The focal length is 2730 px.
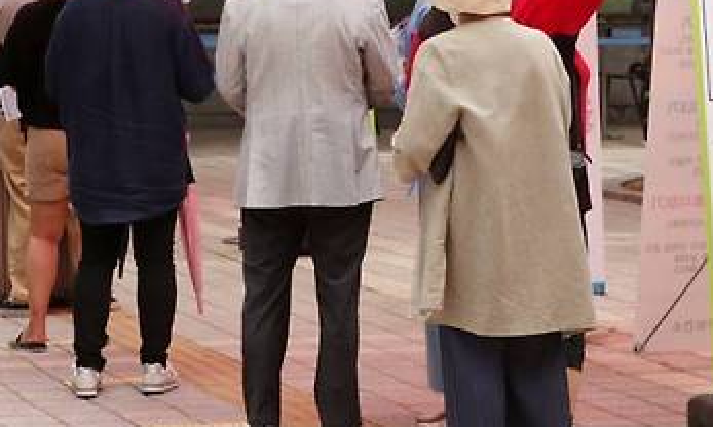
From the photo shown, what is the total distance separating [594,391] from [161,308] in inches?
65.4

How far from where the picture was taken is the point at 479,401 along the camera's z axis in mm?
7914

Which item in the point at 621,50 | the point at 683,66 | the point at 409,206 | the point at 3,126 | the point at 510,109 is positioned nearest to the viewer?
the point at 510,109

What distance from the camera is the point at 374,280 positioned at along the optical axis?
552 inches

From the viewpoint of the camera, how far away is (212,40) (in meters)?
23.5

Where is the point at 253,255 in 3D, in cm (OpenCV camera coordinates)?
(-34, 14, 911)

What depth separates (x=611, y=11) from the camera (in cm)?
2413

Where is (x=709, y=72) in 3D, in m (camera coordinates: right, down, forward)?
(1.15, -0.46, 8.82)

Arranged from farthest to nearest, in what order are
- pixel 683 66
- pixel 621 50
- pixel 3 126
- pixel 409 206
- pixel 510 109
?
pixel 621 50 > pixel 409 206 > pixel 3 126 > pixel 683 66 > pixel 510 109

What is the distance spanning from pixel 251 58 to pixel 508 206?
4.79 ft

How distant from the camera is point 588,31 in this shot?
12506 mm

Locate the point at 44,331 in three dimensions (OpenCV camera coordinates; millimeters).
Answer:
(-1312, 496, 11559)

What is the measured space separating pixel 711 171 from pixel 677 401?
4.98 feet

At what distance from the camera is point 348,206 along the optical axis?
8.95 m

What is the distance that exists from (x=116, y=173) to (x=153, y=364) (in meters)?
0.79

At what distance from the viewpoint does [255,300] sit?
9.12 metres

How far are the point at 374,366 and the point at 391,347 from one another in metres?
0.54

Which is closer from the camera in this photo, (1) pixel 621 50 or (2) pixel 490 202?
(2) pixel 490 202

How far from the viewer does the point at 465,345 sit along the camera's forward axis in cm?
796

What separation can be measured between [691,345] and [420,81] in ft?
7.99

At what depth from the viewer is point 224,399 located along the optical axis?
33.6 feet

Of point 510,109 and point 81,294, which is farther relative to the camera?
point 81,294

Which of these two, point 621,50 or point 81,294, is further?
point 621,50
